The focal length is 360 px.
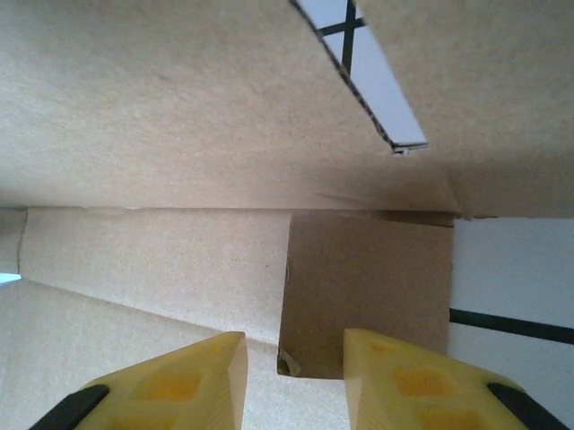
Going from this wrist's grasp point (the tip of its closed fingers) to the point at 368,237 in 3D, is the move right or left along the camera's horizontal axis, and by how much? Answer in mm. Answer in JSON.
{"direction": "right", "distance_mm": 21}

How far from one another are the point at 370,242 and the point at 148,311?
0.122 meters

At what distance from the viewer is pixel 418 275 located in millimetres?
100

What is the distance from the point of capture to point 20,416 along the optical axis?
22.2 cm

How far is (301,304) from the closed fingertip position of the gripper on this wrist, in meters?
0.012

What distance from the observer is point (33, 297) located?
0.771 feet

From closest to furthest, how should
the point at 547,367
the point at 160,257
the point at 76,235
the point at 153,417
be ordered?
the point at 153,417
the point at 547,367
the point at 160,257
the point at 76,235

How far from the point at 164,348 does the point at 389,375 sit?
0.125 metres

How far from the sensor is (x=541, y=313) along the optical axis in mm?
91

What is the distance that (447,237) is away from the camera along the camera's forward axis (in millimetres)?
102

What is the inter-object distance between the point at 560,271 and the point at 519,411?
5.1 cm

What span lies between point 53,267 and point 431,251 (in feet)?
0.754

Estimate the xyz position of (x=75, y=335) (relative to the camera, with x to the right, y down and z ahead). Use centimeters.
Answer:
(-12.1, 6.7, 20.2)

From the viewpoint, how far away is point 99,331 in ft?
0.625

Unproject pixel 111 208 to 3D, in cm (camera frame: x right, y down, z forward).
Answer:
(-9.8, -0.6, 19.8)

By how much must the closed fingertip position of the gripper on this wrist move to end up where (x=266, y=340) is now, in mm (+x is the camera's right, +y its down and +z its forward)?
(-10, 12, 41)

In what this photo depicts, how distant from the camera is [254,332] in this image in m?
0.137

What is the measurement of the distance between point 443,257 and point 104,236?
0.179 meters

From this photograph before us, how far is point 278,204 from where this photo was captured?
0.130 m

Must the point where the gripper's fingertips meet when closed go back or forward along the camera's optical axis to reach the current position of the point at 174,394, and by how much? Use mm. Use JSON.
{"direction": "back", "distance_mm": 21}

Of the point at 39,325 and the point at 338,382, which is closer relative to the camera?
the point at 338,382

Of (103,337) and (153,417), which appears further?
(103,337)

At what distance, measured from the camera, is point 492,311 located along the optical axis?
0.097 meters

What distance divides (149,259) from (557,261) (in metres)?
0.163

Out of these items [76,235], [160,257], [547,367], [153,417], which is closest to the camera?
[153,417]

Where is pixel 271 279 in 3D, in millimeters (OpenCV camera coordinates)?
(-6, 23, 136)

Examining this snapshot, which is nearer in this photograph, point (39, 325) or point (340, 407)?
point (340, 407)
